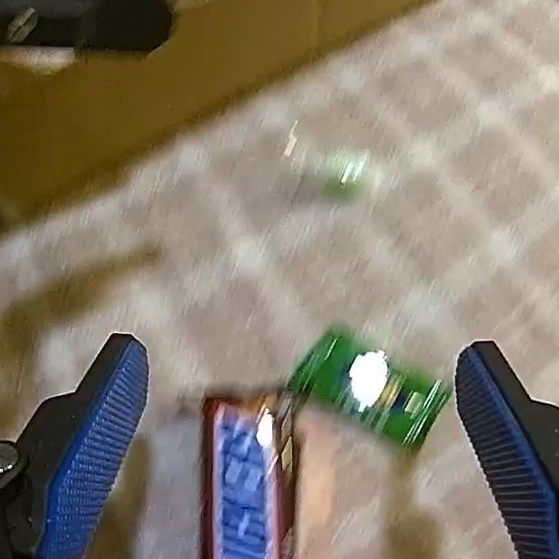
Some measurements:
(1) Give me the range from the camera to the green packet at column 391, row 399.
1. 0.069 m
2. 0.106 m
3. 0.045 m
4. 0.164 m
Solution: 4
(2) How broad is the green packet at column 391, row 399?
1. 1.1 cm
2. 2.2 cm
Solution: 2
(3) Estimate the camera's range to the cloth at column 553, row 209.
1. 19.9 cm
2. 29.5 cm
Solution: 1
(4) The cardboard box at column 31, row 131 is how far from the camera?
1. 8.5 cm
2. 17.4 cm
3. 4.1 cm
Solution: 2
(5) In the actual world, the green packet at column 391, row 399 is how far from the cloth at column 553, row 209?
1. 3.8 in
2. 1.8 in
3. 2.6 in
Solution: 1
